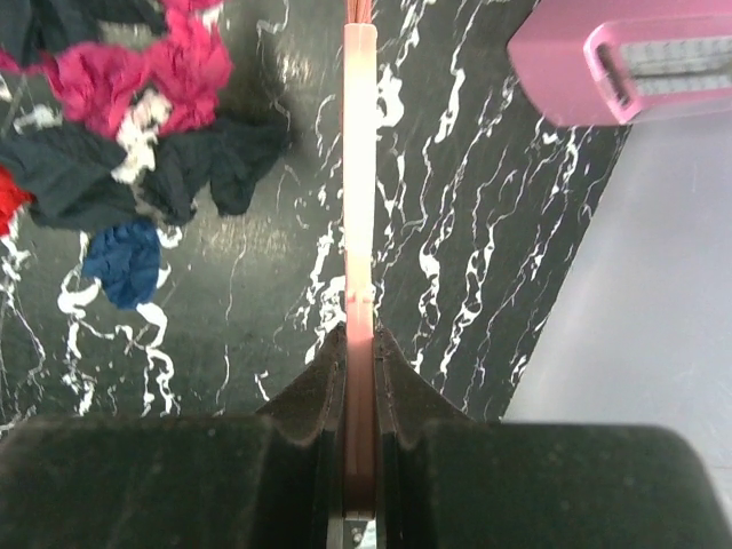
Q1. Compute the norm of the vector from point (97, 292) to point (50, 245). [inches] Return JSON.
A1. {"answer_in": 1.5}

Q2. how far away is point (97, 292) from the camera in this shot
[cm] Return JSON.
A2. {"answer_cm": 28.6}

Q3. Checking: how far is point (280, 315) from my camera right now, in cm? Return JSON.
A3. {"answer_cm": 34.9}

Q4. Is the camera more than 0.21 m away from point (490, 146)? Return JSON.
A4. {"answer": true}

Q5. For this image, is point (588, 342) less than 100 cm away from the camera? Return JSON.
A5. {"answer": true}

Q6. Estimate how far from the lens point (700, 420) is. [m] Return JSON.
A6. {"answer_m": 0.383}

